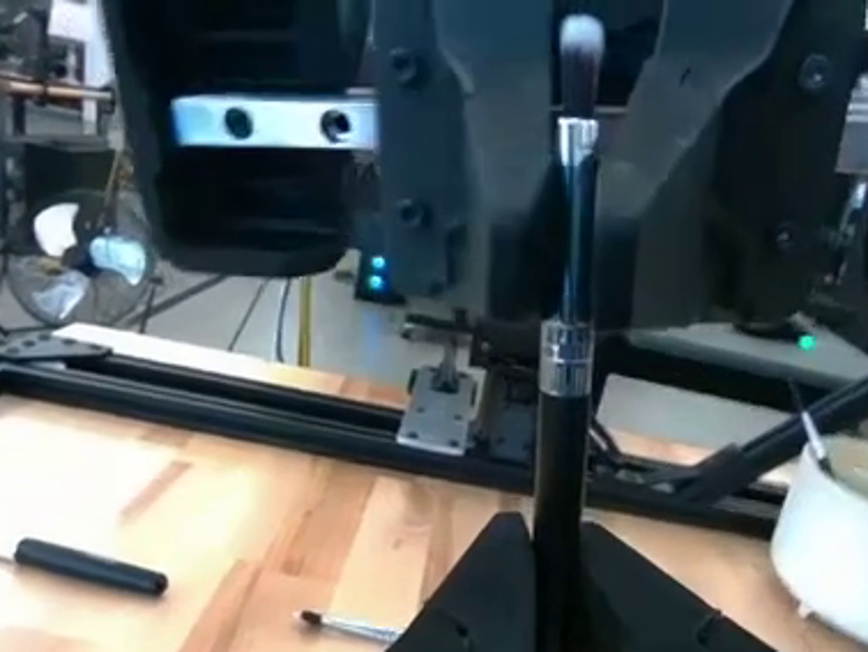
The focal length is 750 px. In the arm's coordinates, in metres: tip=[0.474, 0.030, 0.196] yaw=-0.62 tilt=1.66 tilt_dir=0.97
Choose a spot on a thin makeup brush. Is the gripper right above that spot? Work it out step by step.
Thin makeup brush: pixel (558, 346)
Spot straight below the gripper: (559, 551)
Error right in the image ≈ -0.009 m
Error up in the image ≈ -0.014 m, ignoring height (the point only appears above the landing spot because of the viewpoint)
Image right, in the arm's axes = (cos(yaw), sin(yaw)) = (cos(-0.62), sin(-0.62)) = (0.814, -0.581)
Image up, in the arm's axes = (-sin(yaw), cos(yaw)) = (0.581, 0.814)
Move = error right * image right + error up * image up = -0.009 * (0.814, -0.581) + (-0.014) * (0.581, 0.814) = (-0.015, -0.006) m
Goal = tip + move = (0.474, 0.030) + (-0.015, -0.006) = (0.459, 0.024) m
Distance to move = sqrt((-0.015)^2 + (-0.006)^2) = 0.016 m
Lined up (within 0.02 m)? 0.016 < 0.02, so yes
